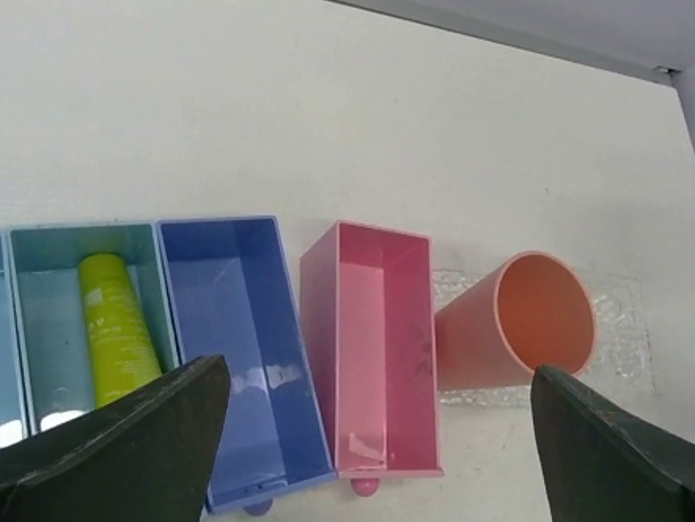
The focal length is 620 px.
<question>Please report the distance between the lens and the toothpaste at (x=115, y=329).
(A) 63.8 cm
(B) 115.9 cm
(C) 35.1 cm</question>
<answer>C</answer>
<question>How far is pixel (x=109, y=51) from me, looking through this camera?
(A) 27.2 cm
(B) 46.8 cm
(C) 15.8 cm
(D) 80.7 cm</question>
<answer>B</answer>
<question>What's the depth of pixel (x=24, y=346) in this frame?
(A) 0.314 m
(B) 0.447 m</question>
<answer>A</answer>
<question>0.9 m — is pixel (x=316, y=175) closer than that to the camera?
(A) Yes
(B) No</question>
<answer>A</answer>
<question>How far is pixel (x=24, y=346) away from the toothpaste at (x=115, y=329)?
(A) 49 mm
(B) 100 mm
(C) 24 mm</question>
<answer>A</answer>
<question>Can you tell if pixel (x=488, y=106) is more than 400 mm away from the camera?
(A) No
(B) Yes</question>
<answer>B</answer>
